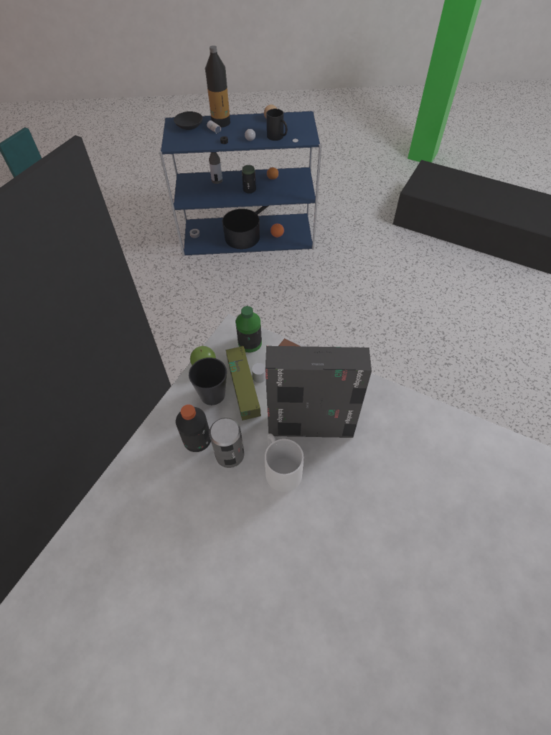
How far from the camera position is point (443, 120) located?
9.063 ft

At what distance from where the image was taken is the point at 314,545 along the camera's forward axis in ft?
3.153

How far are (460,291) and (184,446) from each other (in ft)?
5.918

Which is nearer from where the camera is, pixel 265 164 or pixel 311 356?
pixel 311 356

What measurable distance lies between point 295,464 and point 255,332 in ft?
1.134

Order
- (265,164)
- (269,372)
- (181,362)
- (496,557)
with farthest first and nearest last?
1. (265,164)
2. (181,362)
3. (496,557)
4. (269,372)

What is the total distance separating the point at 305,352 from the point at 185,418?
11.62 inches

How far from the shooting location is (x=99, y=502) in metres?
1.018

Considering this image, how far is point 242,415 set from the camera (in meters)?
1.106

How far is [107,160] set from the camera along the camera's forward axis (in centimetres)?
306.3

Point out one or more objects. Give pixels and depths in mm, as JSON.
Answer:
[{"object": "cup", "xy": [209, 377], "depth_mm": 1165}, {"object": "box", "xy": [243, 383], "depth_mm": 1140}]

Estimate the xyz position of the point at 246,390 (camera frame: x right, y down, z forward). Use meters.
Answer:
(-0.070, 0.056, 1.128)

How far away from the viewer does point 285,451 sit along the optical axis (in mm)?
1035

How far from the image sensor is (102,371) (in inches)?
59.27

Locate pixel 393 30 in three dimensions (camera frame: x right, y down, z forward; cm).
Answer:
(82.8, -236.3, 329.2)

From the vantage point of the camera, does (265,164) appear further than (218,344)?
Yes

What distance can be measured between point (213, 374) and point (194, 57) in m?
3.157

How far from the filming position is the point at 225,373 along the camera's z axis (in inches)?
42.94
